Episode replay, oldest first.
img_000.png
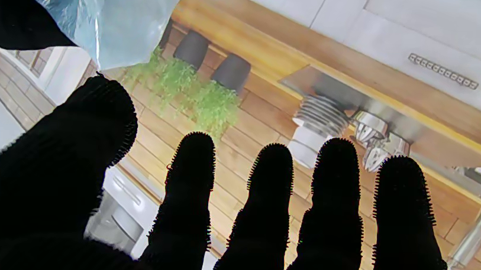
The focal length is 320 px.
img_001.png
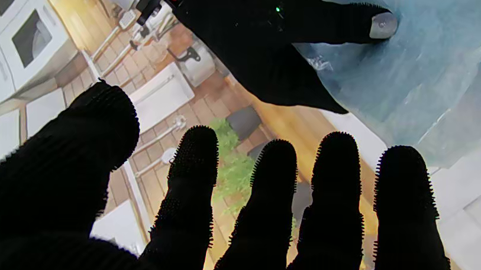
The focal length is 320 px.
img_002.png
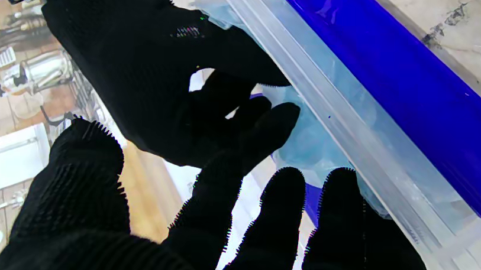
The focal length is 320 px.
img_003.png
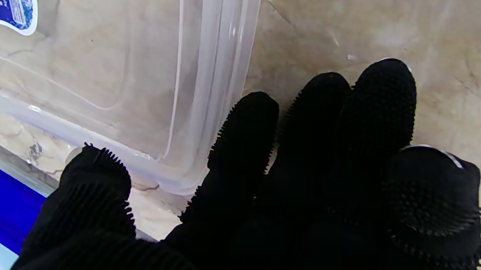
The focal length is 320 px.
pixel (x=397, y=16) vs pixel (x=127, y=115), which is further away Pixel (x=127, y=115) is farther.
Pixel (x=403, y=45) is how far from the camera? It's 90 millimetres away.
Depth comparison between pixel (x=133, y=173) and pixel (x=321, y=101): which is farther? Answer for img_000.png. Pixel (x=133, y=173) is more distant.
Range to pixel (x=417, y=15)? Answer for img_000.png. I'd estimate 380 millimetres.
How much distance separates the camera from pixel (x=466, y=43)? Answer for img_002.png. It's about 132 millimetres away.
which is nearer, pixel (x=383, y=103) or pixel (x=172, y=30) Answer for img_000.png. Pixel (x=383, y=103) is in front.
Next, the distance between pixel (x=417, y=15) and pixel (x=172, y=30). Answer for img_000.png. It comes to 357 millimetres.
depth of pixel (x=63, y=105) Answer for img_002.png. I'd estimate 574 millimetres.
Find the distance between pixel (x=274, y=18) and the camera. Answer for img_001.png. Maybe 178 millimetres.
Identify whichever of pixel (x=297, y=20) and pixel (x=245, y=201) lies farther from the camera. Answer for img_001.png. Pixel (x=245, y=201).
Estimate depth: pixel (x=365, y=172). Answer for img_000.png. I'd estimate 401 millimetres.
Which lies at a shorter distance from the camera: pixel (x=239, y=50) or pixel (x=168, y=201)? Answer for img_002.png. I'd say pixel (x=239, y=50).
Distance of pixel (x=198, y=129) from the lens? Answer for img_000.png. It's roughly 478 millimetres from the lens.
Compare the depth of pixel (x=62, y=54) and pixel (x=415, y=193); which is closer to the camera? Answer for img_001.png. That's pixel (x=415, y=193).
